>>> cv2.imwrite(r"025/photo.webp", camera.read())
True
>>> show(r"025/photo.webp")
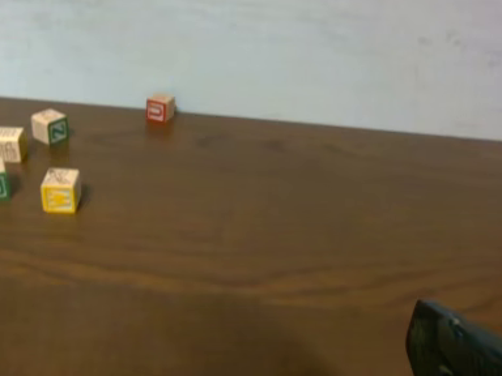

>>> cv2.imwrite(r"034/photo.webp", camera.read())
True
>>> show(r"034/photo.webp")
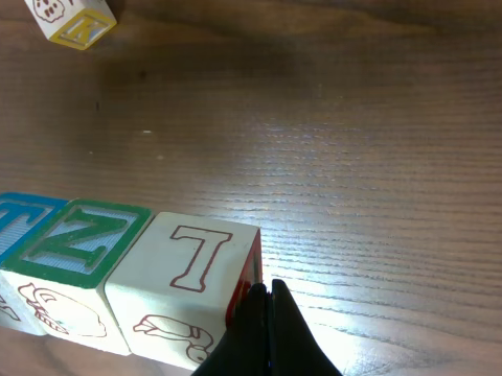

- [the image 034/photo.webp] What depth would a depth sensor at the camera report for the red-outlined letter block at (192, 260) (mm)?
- 83 mm
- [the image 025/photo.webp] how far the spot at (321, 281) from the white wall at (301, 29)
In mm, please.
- 348 mm
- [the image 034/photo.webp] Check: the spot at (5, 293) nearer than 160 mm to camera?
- Yes
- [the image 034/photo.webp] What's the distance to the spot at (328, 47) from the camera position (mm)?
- 180 mm
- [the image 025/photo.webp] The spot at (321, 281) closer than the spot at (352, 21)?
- Yes
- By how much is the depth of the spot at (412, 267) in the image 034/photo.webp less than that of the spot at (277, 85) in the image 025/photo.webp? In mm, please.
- 407 mm
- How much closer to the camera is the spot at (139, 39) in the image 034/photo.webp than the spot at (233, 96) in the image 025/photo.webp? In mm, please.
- 395 mm
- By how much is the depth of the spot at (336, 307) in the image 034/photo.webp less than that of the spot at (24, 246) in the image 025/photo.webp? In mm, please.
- 127 mm
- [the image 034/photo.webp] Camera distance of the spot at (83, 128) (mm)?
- 223 mm
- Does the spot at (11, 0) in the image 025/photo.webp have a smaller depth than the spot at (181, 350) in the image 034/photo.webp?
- No
